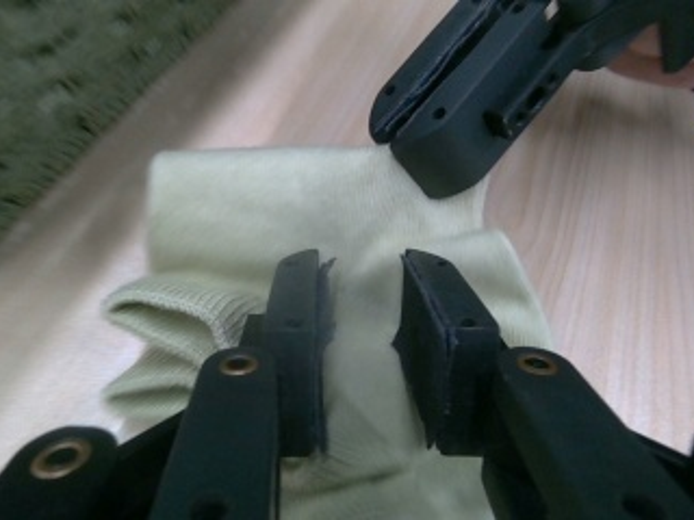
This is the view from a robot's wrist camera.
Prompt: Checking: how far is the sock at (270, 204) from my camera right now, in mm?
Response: I'd estimate 94mm.

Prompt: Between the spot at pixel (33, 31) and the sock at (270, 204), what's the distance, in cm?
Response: ~6.8cm

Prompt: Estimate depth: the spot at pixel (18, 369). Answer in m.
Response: 0.102m or so.

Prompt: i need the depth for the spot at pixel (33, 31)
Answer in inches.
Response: The spot at pixel (33, 31) sits about 4.0in away.

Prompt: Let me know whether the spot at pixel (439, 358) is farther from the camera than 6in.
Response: nope

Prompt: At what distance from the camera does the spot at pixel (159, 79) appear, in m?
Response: 0.155m from the camera.

